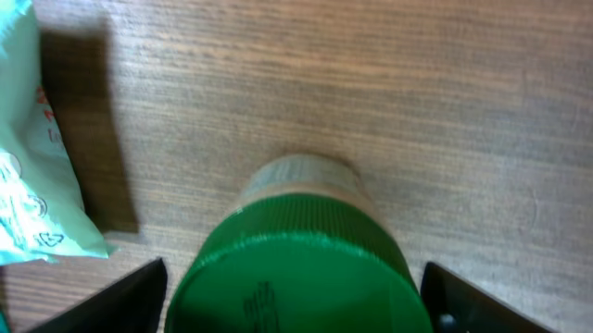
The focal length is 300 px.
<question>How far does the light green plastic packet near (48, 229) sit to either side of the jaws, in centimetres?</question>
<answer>10.6 centimeters left</answer>
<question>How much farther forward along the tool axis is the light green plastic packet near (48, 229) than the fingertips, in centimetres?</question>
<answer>about 3.3 centimeters</answer>
